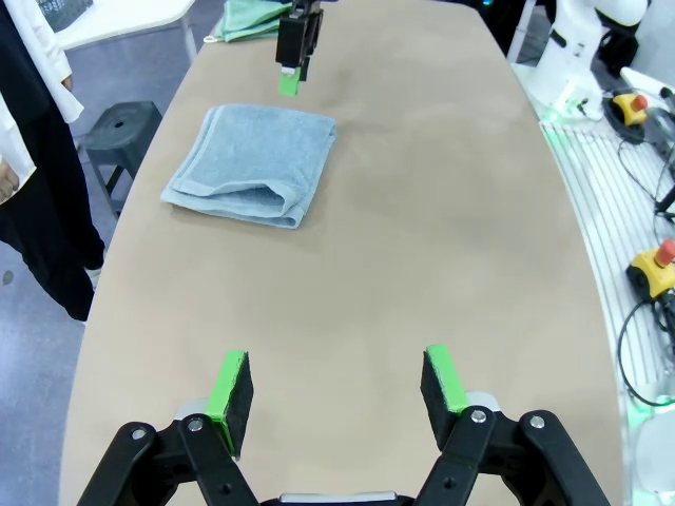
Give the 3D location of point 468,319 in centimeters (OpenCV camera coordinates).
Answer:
(13.6, 6.2, 37.6)

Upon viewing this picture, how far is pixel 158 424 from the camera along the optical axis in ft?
1.04

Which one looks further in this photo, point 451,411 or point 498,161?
point 498,161

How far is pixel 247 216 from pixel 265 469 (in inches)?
10.79

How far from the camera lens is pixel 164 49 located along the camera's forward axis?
2260mm

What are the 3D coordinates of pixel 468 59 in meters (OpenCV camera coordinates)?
(0.248, -0.376, 0.621)

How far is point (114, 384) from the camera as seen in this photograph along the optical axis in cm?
33.4

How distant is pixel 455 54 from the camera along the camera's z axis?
2.058ft

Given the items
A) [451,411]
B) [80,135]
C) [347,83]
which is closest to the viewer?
[451,411]

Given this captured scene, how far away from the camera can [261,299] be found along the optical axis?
38.4cm

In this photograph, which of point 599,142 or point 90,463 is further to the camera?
point 599,142

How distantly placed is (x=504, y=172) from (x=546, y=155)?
0.10 meters

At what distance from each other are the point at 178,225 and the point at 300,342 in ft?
0.68

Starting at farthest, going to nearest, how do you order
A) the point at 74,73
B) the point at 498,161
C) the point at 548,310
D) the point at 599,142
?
the point at 74,73, the point at 599,142, the point at 498,161, the point at 548,310

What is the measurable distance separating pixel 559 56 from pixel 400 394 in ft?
2.59

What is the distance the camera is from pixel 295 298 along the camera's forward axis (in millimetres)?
386

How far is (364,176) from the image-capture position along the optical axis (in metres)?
0.47

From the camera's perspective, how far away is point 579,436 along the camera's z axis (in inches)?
12.14

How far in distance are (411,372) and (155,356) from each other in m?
0.26

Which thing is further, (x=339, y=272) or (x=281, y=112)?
(x=281, y=112)

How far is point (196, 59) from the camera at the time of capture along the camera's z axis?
0.62 metres

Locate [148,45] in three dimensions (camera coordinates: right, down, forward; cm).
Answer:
(-141.0, -160.2, 230.3)

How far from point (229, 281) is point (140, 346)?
11.9 centimetres
